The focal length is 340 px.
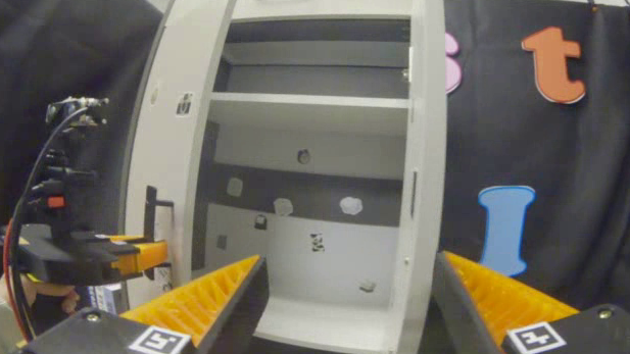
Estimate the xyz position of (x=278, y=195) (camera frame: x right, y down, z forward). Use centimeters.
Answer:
(-8.9, 5.2, 78.1)

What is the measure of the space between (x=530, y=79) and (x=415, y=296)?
2.478 feet

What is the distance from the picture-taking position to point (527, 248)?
63.8 centimetres

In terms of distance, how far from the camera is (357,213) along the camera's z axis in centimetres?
72.7

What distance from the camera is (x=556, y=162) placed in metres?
0.617

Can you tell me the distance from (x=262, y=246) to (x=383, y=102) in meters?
0.533

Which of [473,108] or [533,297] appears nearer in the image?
[533,297]

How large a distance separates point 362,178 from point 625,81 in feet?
2.518

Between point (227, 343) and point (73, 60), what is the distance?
3.945ft

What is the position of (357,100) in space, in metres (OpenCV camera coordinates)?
(0.058, -0.117, 0.426)

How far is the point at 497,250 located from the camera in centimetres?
66.7

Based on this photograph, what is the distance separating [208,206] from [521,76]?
0.898 metres

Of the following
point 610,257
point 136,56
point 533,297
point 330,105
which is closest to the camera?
point 533,297

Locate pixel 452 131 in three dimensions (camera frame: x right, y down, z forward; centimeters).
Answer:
(33.3, -11.9, 72.7)

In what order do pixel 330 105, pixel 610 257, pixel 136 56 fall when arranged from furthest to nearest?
pixel 136 56
pixel 610 257
pixel 330 105

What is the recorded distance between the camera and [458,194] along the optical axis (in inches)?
28.08

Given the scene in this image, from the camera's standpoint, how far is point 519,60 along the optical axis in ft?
2.174

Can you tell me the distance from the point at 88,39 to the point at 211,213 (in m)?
0.849

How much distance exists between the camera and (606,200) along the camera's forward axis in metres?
0.549

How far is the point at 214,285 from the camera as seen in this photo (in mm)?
126

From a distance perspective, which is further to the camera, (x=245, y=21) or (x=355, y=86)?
(x=355, y=86)

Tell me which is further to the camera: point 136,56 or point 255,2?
point 136,56

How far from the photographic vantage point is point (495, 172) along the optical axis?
2.231ft
